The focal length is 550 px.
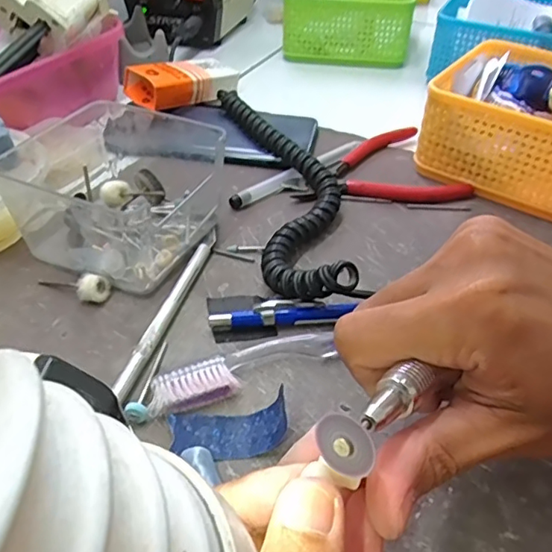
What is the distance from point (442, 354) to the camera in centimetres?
17.1

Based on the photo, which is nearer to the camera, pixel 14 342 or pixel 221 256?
pixel 14 342

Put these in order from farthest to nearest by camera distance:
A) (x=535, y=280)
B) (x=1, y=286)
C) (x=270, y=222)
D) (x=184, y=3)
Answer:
(x=184, y=3), (x=270, y=222), (x=1, y=286), (x=535, y=280)

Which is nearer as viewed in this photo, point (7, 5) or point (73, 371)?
point (73, 371)

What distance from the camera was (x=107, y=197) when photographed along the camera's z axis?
34.8 cm

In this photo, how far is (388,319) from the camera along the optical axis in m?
0.18

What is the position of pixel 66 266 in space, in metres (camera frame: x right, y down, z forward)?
(-0.119, -0.005, 0.313)

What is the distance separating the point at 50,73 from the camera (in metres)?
0.42

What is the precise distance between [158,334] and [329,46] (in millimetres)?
395

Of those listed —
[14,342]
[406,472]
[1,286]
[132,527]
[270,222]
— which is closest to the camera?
[132,527]

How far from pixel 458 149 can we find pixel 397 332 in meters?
0.24

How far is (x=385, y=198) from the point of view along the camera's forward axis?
1.225 feet

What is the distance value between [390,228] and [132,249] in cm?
16.1

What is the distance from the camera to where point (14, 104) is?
41.1cm

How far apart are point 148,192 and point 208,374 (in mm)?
144

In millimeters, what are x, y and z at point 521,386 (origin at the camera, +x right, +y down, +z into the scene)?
(74, 33, 167)

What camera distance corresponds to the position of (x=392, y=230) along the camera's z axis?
0.35 meters

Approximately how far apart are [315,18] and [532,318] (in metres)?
0.45

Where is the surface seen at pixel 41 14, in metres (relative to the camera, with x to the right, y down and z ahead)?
(-0.171, -0.190, 0.397)

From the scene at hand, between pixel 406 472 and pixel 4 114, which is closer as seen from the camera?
pixel 406 472

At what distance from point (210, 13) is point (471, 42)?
0.26 meters

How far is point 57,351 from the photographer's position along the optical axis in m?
0.27

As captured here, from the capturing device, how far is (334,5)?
52.0 centimetres
